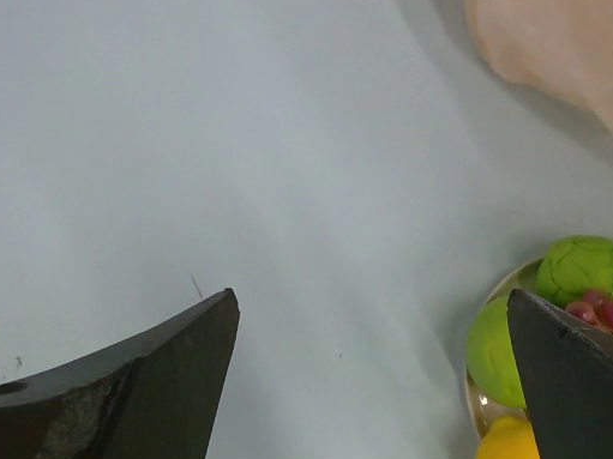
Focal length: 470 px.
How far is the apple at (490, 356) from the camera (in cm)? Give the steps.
Actual span ≈ 6.5 cm
Opposite edges: (483, 307), (498, 401)
Apparent span = √((498 - 483)² + (401 - 307)²) = 95 px
Depth = focal length · actual span / apparent span = 470 · 6.5 / 95 = 32.2 cm
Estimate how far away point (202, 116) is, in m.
0.404
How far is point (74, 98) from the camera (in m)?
0.399
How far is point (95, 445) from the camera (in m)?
0.076
